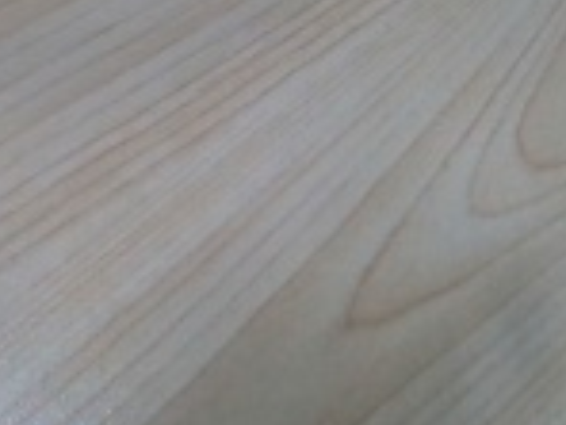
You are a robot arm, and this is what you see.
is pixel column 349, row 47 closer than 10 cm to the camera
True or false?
false
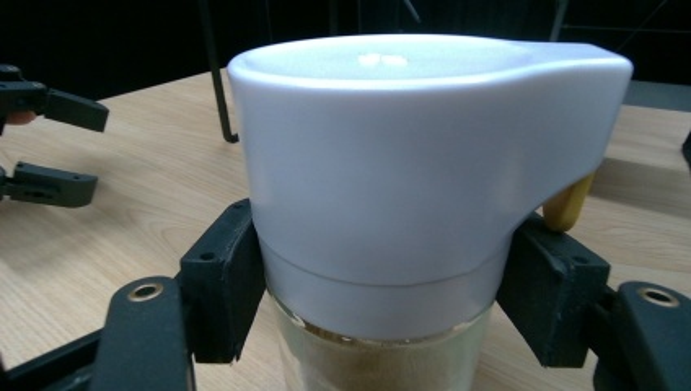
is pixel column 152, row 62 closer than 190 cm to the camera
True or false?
true
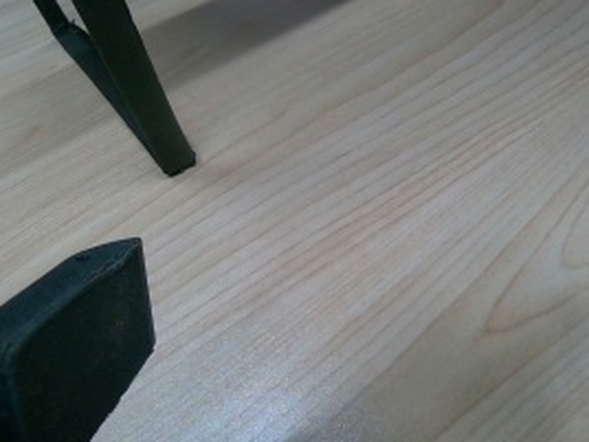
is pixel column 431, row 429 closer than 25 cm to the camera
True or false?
true
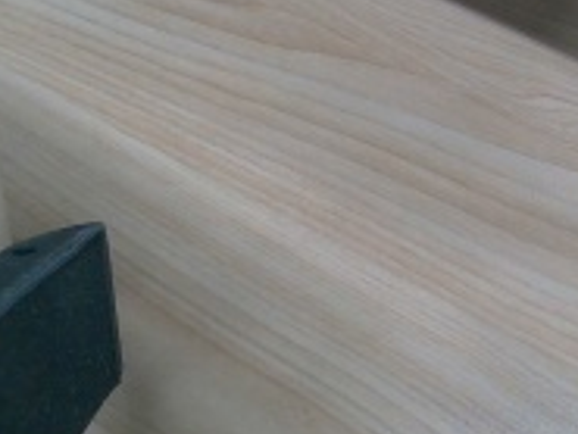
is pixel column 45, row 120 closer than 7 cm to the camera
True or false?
false
